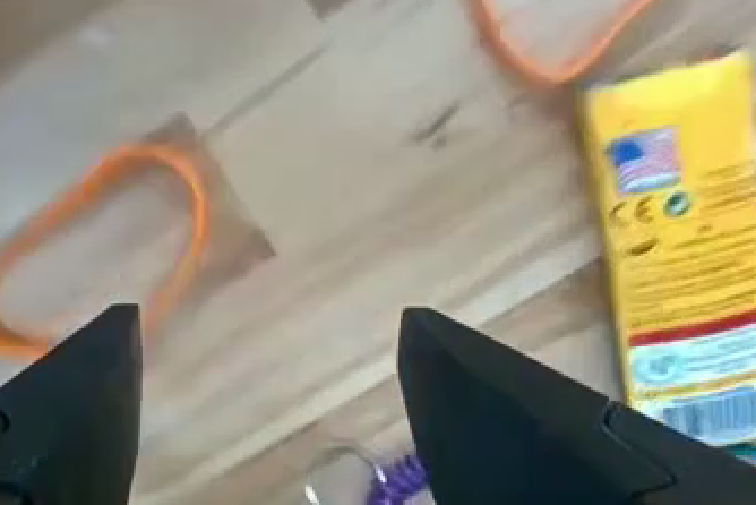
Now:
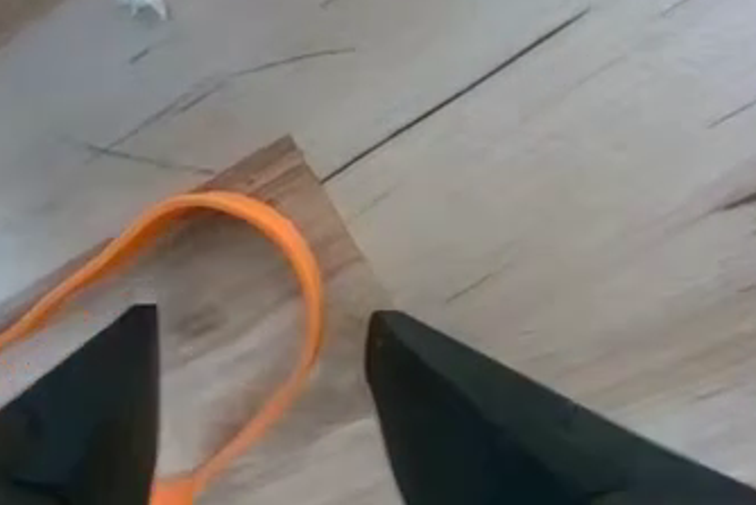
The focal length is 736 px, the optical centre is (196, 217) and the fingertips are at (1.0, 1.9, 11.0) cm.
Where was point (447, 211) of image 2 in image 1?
[271, 152]
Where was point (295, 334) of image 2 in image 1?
[192, 232]
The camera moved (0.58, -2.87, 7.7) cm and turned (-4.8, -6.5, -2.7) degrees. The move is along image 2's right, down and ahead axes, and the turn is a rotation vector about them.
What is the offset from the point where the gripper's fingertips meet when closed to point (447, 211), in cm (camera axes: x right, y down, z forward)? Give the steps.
Same point in image 1: (271, 152)
Lens distortion: small
With the camera's turn undone = (271, 152) rotated by (4.8, 6.5, 2.7) degrees = (363, 93)
Shift in y = 93 − 211 = -118 px
Pixels from centre = 93 − 217 = -124 px
Depth = (focal length × move down − pixels from centre × move ahead) ÷ shift = (736 × (-2.87) − (-124) × 7.7) ÷ (-118) = (-2112.32 − (-954.8)) ÷ (-118) = -1157.52 ÷ (-118) = 9.8 cm
Right of the camera = (x − centre x) × depth ÷ focal length = (447 − 196) × 9.8 ÷ 736 = 3.3 cm
Down from the camera = (y − centre y) × depth ÷ focal length = (211 − 217) × 9.8 ÷ 736 = -0.1 cm
Offset = (right, down, depth) − fingertips = (3.3, -0.1, 9.8) − (1.0, 1.9, 11.0) = (2.3, -2.0, -1.2) cm
Would closing now pinch that exact spot? no
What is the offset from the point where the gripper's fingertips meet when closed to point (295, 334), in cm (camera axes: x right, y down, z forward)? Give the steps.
Same point in image 1: (192, 232)
Lens distortion: small
With the camera's turn undone = (192, 232) rotated by (4.8, 6.5, 2.7) degrees = (277, 172)
Shift in y = 172 − 334 = -162 px
Pixels from centre = 172 − 217 = -45 px
Depth = (focal length × move down − pixels from centre × move ahead) ÷ shift = (736 × (-2.87) − (-45) × 7.7) ÷ (-162) = (-2112.32 − (-346.5)) ÷ (-162) = -1765.82 ÷ (-162) = 10.9 cm
Right of the camera = (x − centre x) × depth ÷ focal length = (295 − 196) × 10.9 ÷ 736 = 1.5 cm
Down from the camera = (y − centre y) × depth ÷ focal length = (334 − 217) × 10.9 ÷ 736 = 1.7 cm
Offset = (right, down, depth) − fingertips = (1.5, 1.7, 10.9) − (1.0, 1.9, 11.0) = (0.5, -0.2, -0.1) cm
Would closing now pinch that exact spot? yes
